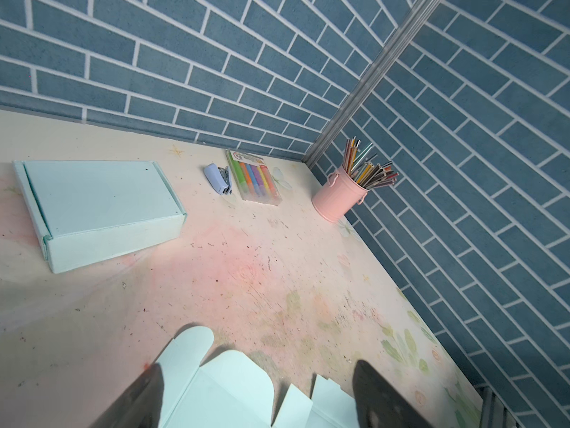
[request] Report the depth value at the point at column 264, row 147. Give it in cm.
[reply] 73.0cm
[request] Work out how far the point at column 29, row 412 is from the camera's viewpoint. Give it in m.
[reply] 0.152m
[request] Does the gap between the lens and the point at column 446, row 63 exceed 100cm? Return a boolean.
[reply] False
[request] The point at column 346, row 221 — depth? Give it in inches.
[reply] 28.8in
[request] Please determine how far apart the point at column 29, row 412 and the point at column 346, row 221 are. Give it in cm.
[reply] 69.9cm
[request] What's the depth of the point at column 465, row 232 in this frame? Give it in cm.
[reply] 62.8cm
